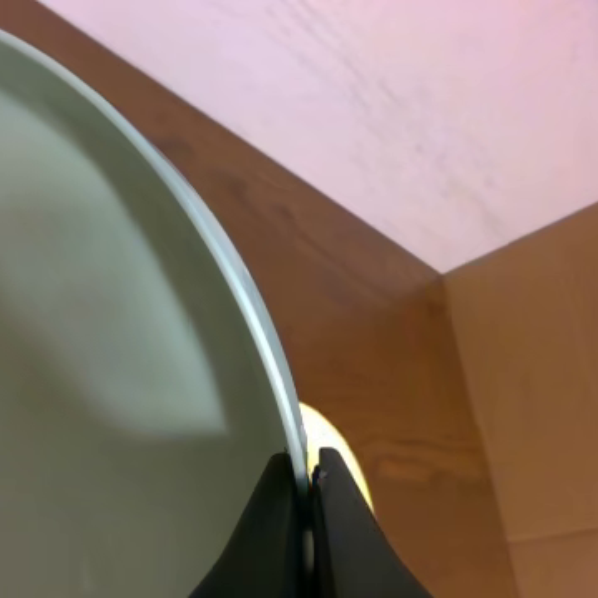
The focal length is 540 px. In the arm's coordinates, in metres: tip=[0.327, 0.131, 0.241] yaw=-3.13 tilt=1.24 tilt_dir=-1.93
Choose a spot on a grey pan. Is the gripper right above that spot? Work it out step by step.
Grey pan: pixel (32, 407)
Where the gripper would land: (132, 541)
Error right in the image ~ -0.028 m
Error up in the image ~ 0.027 m
Image right, in the arm's axes = (cos(yaw), sin(yaw)) = (cos(-3.13), sin(-3.13)) = (-1.000, -0.012)
Image up, in the arm's axes = (-sin(yaw), cos(yaw)) = (0.012, -1.000)
Move = error right * image right + error up * image up = -0.028 * (-1.000, -0.012) + 0.027 * (0.012, -1.000) = (0.028, -0.027) m
Goal = tip + move = (0.327, 0.131) + (0.028, -0.027) = (0.355, 0.104) m
Distance to move = sqrt(0.028**2 + (-0.027)**2) = 0.039 m
Lined up (within 0.02 m)? 0.039 >= 0.02, so no
